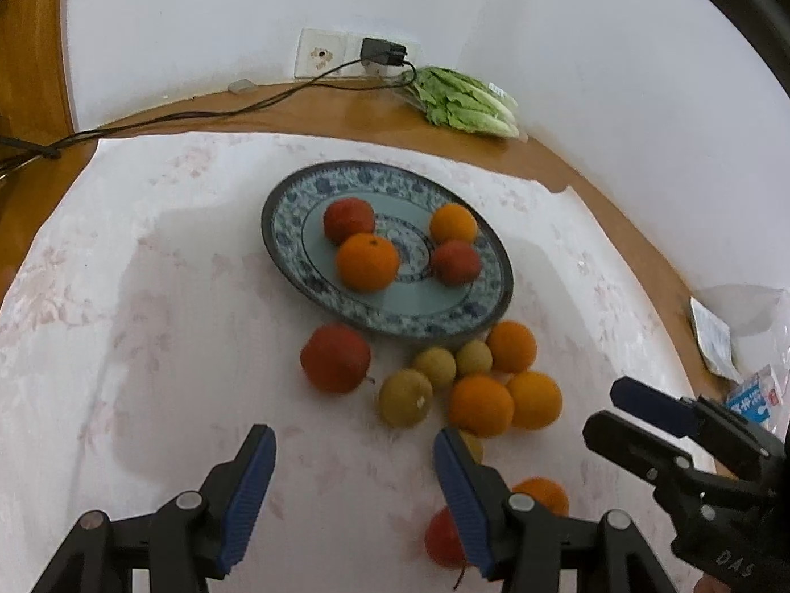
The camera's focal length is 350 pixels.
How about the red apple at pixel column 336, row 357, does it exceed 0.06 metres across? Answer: No.
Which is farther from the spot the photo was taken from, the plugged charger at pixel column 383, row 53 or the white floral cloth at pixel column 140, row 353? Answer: The plugged charger.
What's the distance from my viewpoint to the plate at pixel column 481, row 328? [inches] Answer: About 7.6 inches.
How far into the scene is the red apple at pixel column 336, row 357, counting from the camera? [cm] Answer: About 15.3 centimetres.
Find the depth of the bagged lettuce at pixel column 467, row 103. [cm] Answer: About 41.7 centimetres.
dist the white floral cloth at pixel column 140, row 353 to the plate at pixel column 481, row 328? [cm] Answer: About 18.8 centimetres.
